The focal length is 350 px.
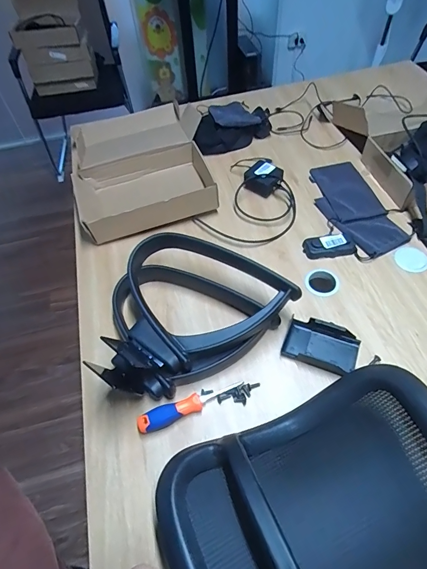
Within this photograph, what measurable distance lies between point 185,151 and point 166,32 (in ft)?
6.064

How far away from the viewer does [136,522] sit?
1.672 ft

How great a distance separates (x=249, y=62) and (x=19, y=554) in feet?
8.426

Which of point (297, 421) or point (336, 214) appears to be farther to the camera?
point (336, 214)

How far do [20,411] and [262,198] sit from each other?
50.65 inches

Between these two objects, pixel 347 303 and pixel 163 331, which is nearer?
pixel 163 331

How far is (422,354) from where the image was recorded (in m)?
0.632

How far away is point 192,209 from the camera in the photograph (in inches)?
32.96

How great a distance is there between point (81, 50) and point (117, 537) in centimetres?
202.7

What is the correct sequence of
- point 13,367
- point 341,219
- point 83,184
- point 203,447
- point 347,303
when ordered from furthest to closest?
point 13,367
point 83,184
point 341,219
point 347,303
point 203,447

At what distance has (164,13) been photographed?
2217 mm

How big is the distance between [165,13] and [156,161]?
1.837 meters

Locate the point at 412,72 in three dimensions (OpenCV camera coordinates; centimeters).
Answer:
(65.4, -69.9, 116.4)

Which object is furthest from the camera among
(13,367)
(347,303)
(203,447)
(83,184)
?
(13,367)

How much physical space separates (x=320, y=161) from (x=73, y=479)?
1.333m

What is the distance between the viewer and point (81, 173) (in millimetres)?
941

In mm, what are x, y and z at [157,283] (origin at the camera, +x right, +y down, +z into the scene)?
(-119, -2, 745)

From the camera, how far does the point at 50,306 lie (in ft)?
5.651

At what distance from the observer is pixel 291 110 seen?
1.168 meters

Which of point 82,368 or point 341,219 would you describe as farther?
point 341,219

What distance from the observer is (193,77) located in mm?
2552

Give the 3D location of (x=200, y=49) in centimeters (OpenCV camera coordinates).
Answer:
(-8.7, -157.5, 236.7)

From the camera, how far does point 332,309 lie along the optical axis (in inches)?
27.62
